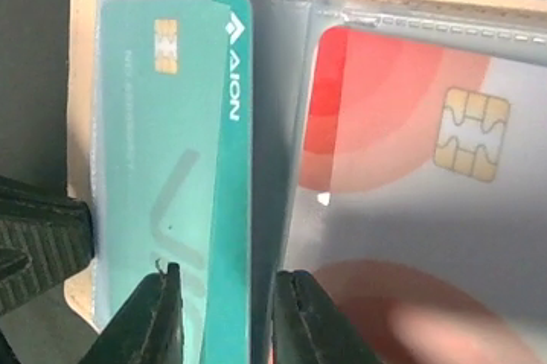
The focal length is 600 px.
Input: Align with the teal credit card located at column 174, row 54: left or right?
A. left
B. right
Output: A
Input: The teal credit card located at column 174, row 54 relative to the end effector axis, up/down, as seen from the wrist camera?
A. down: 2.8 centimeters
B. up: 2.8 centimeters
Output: B
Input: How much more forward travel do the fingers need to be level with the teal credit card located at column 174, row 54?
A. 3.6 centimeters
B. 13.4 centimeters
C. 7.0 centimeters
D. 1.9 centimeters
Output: A
